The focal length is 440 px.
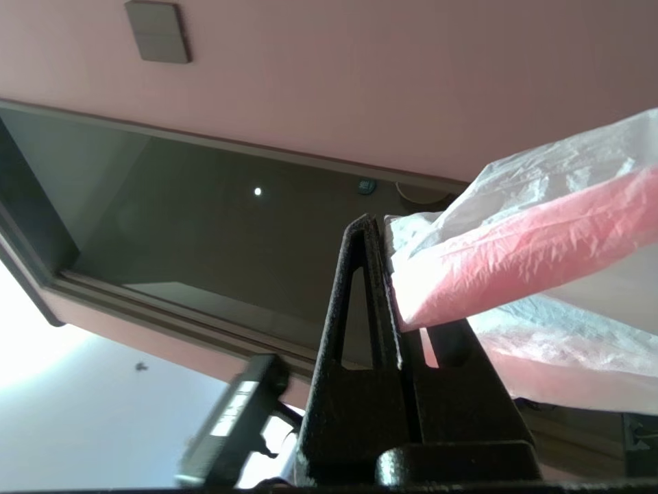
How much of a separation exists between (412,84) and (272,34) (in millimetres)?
206

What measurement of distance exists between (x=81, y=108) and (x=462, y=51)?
72.7 centimetres

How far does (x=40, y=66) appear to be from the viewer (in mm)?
839

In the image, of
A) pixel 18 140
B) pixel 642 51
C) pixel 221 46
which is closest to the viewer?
pixel 642 51

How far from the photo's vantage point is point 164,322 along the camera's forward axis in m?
1.426

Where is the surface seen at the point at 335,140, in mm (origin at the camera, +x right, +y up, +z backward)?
(10, 164, -683)

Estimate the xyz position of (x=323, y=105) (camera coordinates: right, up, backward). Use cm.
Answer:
(-0.9, 20.8, -65.0)

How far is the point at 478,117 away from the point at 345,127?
0.638 feet

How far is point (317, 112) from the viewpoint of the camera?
66.3cm

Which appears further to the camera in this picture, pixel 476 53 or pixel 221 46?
pixel 221 46

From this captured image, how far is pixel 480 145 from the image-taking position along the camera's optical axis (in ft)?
1.953

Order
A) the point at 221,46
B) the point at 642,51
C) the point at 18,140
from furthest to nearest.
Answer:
the point at 18,140, the point at 221,46, the point at 642,51

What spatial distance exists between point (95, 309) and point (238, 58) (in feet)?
3.650

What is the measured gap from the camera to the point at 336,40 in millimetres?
580

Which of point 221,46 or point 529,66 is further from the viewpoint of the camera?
point 221,46

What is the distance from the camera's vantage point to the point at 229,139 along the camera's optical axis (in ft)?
2.531

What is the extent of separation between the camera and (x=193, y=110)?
75.7 cm

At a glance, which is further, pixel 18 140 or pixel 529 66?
pixel 18 140

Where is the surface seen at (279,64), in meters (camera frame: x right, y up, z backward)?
(-0.070, 0.261, -0.634)

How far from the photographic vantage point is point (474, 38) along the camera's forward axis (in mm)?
513

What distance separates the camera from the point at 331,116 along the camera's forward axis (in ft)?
2.156

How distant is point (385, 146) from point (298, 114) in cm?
14.3

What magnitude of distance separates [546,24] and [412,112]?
0.189 meters
